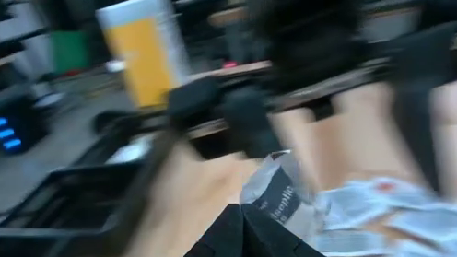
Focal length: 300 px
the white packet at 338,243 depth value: 10 inches
